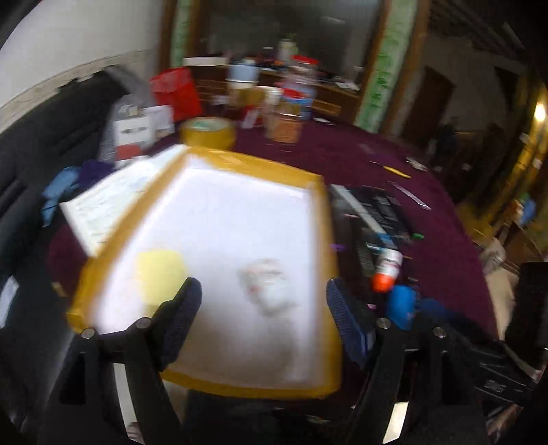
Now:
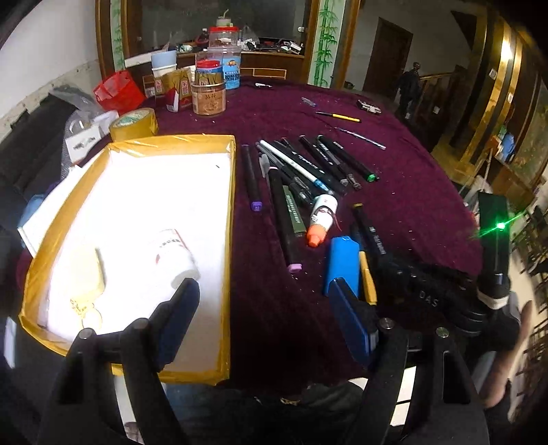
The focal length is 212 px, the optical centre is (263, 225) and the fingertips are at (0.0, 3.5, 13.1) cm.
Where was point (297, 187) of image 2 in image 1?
[364, 236]
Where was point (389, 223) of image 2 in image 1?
[429, 278]
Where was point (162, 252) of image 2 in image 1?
[267, 281]
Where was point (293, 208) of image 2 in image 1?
[362, 255]
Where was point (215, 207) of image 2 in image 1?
[302, 243]
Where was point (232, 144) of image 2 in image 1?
[320, 185]
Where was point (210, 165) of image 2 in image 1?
[293, 198]
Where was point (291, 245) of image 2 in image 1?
[362, 286]
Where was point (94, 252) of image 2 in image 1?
[180, 262]
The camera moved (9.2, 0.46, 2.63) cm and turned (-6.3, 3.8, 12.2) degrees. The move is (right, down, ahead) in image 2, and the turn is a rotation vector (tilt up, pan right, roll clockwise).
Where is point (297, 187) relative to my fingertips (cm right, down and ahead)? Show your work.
Match in image 1: (364, 236)
Lens distortion: too large to triangulate
Depth by eye ≈ 27.2 cm
Right of the camera = (x - centre x) × depth / focal length = (297 - 263) × 27.2 / 212 = 4.4 cm
Down from the camera = (y - centre y) × depth / focal length = (187 - 225) × 27.2 / 212 = -4.9 cm
From the fingertips = (right, down, depth) - fingertips = (4.4, -4.9, 27.2) - (0.0, 3.5, 13.1) = (4.4, -8.4, 14.1) cm
Would closing now pinch that exact spot? no
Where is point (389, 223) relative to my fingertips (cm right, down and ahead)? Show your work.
Match in image 1: (429, 278)
Lens distortion: too large to triangulate
Depth by eye ≈ 27.0 cm
Right of the camera ≈ 18.4 cm
Down from the camera ≈ -0.3 cm
From the fingertips = (right, down, depth) - fingertips = (18.4, -0.3, 27.0) - (0.0, 3.5, 13.1) = (18.4, -3.8, 13.9) cm
Would closing now pinch that exact spot? no
